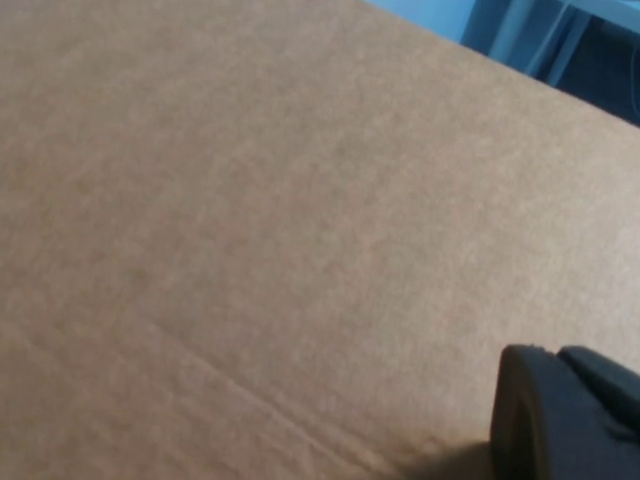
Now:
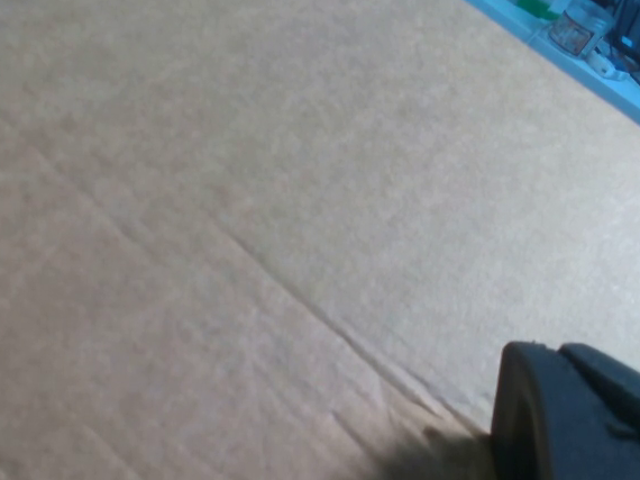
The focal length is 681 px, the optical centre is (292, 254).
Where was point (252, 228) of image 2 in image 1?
[172, 308]
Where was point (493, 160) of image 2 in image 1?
[445, 179]
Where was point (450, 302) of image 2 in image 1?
[393, 344]
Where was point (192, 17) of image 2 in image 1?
[115, 105]
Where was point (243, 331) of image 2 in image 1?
[158, 418]
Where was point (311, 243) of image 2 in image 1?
[237, 310]
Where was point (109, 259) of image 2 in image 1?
[18, 370]
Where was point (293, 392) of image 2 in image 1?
[211, 475]
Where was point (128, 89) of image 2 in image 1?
[46, 192]
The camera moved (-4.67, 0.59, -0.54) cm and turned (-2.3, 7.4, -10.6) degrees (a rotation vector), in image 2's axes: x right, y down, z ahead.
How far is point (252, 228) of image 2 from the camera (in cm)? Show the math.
In image 1: (172, 308)
Lens distortion: small
Corrected for the turn = (172, 308) rotated by (2.3, -7.4, 10.6) degrees = (74, 250)
Parallax in x = 74 − 252 = -178 px
Pixels from centre = 74 − 292 = -218 px
Depth = (focal length × move right − pixels from centre × move ahead) / parallax = (681 × (-4.67) − (-218) × (-0.54)) / (-178) = (-3180.27 − 117.72) / (-178) = -3297.99 / (-178) = 18.5 cm
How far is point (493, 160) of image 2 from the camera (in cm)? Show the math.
In image 1: (445, 179)
Lens distortion: small
Corrected for the turn = (445, 179) rotated by (2.3, -7.4, 10.6) degrees = (369, 174)
Parallax in x = 369 − 493 = -124 px
Pixels from centre = 369 − 292 = 77 px
Depth = (focal length × move right − pixels from centre × move ahead) / parallax = (681 × (-4.67) − 77 × (-0.54)) / (-124) = (-3180.27 − (-41.58)) / (-124) = -3138.69 / (-124) = 25.3 cm
